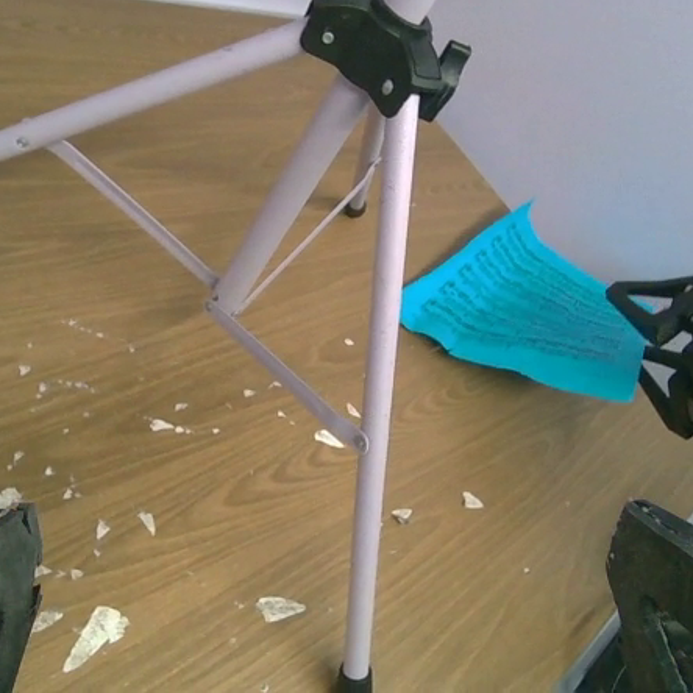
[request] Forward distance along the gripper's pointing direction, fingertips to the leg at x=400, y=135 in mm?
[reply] 182 mm
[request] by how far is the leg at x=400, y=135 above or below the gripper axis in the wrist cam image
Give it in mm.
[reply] up: 35 mm
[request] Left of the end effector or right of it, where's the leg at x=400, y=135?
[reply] right
